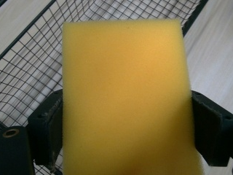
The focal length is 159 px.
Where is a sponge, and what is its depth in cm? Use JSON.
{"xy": [125, 95], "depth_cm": 8.0}
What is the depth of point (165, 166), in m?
0.076
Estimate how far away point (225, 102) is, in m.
0.241
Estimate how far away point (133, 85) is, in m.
0.081
